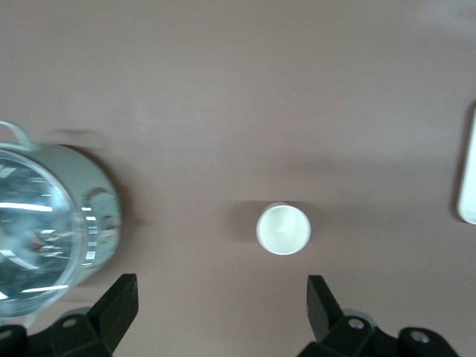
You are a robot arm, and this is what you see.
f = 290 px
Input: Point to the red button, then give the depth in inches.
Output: not in this picture
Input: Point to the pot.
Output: x=52, y=224
